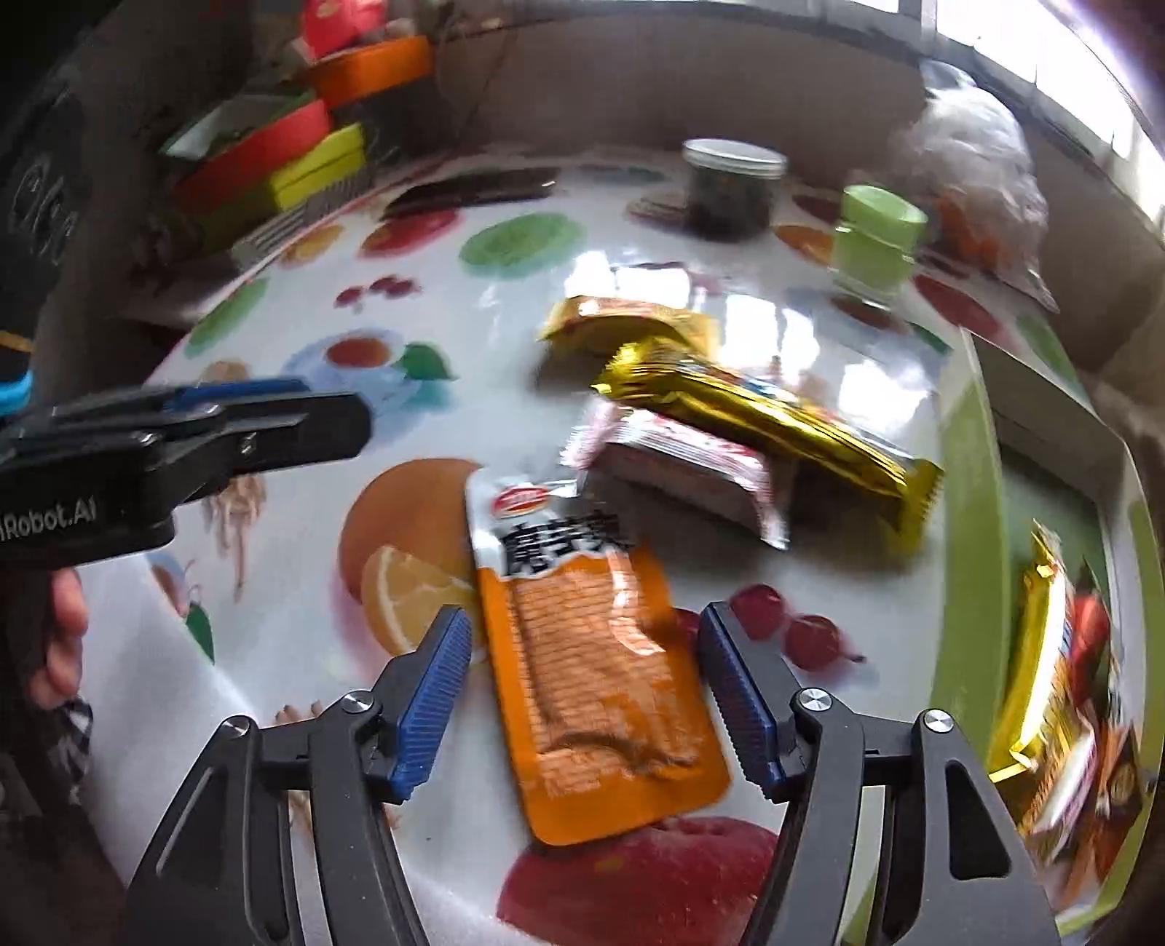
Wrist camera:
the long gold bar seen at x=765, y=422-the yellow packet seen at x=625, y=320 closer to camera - the long gold bar
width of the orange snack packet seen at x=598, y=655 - 5.3 centimeters
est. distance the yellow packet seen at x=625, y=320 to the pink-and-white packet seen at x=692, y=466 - 7.7 centimeters
